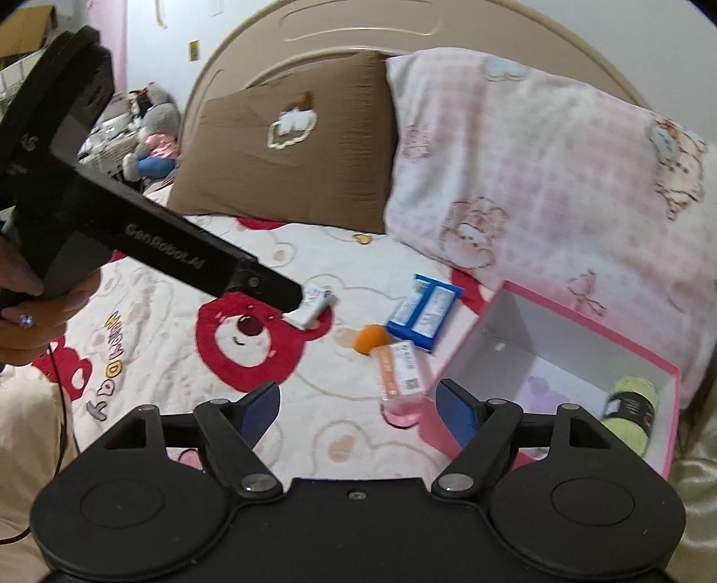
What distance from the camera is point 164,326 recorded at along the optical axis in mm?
520

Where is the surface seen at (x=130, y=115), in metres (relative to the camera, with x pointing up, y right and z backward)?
(0.958, -1.112, -1.148)

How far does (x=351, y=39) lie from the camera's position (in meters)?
0.510

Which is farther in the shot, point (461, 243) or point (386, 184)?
point (386, 184)

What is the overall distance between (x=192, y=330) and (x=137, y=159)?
103.3cm

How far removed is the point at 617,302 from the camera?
14.03 inches

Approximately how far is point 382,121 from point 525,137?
271mm

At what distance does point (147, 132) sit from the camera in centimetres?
103.3

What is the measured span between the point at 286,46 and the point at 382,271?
598 millimetres

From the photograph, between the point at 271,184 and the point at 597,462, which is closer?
the point at 597,462

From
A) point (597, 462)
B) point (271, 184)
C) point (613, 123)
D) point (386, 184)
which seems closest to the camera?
point (597, 462)

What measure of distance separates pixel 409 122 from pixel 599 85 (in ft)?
1.098

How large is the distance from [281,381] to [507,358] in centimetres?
32.0

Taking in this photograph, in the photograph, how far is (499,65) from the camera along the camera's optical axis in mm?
360

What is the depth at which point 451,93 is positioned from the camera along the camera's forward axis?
0.415 metres

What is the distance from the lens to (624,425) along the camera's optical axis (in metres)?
0.269

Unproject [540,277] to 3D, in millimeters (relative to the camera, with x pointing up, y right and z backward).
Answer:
(48, 274, -440)

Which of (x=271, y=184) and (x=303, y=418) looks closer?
(x=303, y=418)

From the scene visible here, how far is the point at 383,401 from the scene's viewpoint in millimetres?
400

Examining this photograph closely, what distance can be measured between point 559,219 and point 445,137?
21.7 cm

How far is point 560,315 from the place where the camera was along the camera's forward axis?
0.359 m

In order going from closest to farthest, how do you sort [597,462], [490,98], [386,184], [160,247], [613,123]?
[597,462] → [160,247] → [613,123] → [490,98] → [386,184]

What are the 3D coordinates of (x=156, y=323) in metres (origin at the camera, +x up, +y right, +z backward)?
(-0.024, -0.365, -0.529)
